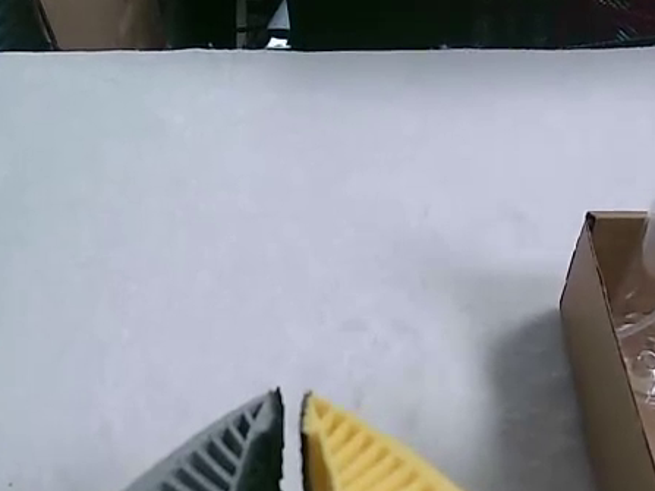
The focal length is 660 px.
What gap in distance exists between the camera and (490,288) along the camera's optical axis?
11.50 inches

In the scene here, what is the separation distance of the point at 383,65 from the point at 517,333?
23.3cm

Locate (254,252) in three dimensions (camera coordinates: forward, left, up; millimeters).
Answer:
(315, 35, -4)

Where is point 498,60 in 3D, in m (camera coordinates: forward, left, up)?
(0.438, -0.112, 0.120)

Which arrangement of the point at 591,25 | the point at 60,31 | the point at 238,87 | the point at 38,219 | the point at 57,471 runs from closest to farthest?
the point at 57,471
the point at 38,219
the point at 238,87
the point at 591,25
the point at 60,31

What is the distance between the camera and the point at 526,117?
38.8 centimetres

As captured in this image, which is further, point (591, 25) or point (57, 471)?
point (591, 25)

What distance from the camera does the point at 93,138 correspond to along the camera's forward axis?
39.1cm

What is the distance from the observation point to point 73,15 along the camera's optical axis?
3.306 feet

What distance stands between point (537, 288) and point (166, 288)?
166 mm

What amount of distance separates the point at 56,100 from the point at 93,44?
707 mm

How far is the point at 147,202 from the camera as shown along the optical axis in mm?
346

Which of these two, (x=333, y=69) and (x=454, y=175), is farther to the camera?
(x=333, y=69)

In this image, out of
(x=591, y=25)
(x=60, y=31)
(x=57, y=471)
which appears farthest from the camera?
(x=60, y=31)

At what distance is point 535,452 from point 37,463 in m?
0.179

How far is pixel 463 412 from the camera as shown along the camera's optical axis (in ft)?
0.807

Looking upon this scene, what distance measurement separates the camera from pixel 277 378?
10.25 inches

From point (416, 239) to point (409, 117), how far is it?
0.106 metres

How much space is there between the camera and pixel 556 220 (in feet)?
1.058

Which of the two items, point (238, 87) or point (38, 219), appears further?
point (238, 87)

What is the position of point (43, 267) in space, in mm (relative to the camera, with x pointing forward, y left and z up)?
(312, 133, -10)

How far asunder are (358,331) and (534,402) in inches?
2.94

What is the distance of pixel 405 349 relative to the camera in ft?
0.882
